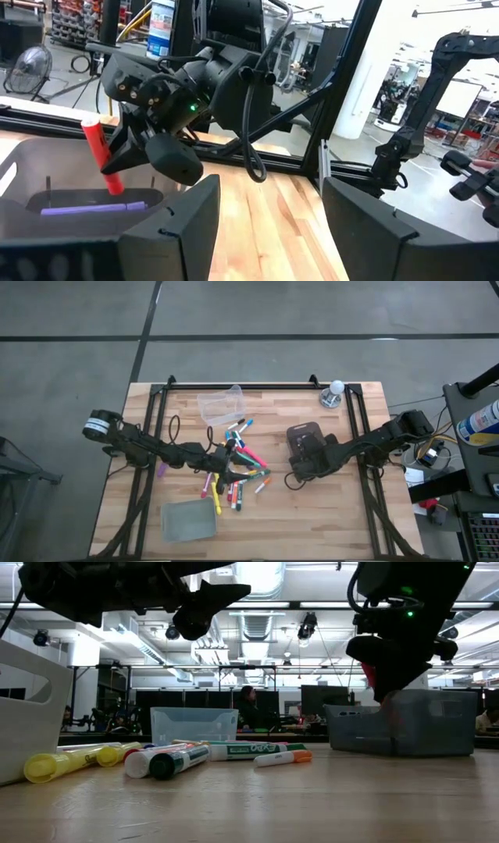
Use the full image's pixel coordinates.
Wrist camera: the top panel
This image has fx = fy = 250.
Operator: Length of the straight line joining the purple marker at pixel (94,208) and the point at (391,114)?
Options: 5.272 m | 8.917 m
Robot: 5.272 m
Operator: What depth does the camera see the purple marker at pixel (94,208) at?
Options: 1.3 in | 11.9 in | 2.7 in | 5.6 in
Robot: 11.9 in
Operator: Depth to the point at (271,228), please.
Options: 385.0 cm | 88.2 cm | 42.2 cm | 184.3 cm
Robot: 42.2 cm
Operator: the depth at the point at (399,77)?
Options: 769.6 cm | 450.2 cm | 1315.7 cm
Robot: 450.2 cm
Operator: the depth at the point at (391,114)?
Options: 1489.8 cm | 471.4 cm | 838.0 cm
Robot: 471.4 cm
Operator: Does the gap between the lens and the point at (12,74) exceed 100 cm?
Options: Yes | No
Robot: Yes
